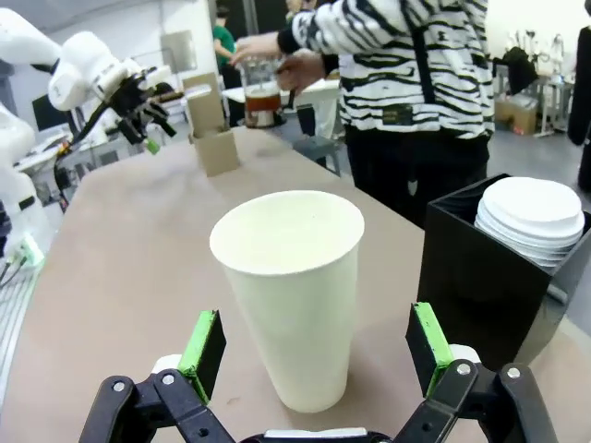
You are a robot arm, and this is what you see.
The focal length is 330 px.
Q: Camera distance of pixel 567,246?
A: 175 mm
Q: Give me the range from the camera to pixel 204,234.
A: 518 mm
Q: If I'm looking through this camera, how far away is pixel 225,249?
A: 191 mm
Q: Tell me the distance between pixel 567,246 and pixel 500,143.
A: 3994 mm
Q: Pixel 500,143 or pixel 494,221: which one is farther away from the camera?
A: pixel 500,143
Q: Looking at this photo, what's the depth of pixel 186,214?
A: 591 mm
